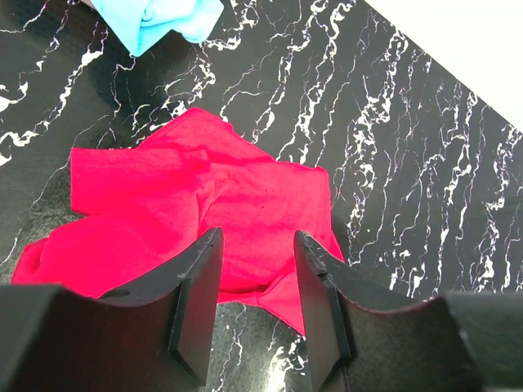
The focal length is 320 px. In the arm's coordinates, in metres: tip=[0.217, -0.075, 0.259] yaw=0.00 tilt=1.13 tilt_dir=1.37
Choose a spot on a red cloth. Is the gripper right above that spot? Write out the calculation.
Red cloth: pixel (194, 179)
Going straight down, the gripper lands at: (176, 258)
Error right in the image ≈ 0.008 m
Error up in the image ≈ 0.087 m
Image right, in the arm's axes = (cos(yaw), sin(yaw)) = (cos(0.00), sin(0.00)) = (1.000, 0.000)
Image up, in the arm's axes = (-sin(yaw), cos(yaw)) = (0.000, 1.000)
Move = error right · image right + error up · image up = 0.008 · (1.000, 0.000) + 0.087 · (0.000, 1.000) = (0.008, 0.087) m
Goal = tip + move = (0.217, -0.075) + (0.008, 0.087) = (0.225, 0.012) m
Length of the move = √(0.008² + 0.087²) = 0.087 m
Lined up (within 0.02 m)? 0.087 ≥ 0.02, so no
